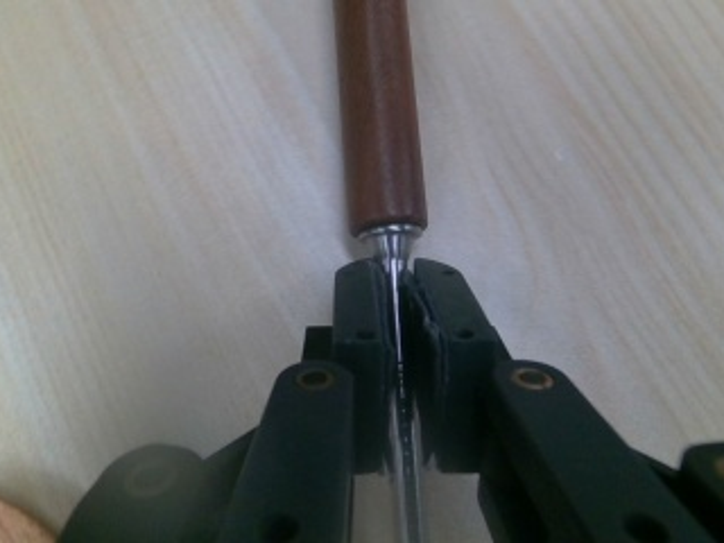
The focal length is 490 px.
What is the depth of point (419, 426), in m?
0.084
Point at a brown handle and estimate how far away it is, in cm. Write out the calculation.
Pixel: (378, 100)
Endpoints: (342, 118), (414, 112)
Span in pixels = √((414 − 342)² + (118 − 112)²) = 72 px
True span ≈ 1.4 cm
Distance from the camera = focal length × true span / span in pixels = 490 × 1.4 / 72 = 9.5 cm
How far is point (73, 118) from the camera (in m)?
0.122
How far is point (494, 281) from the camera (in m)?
0.116
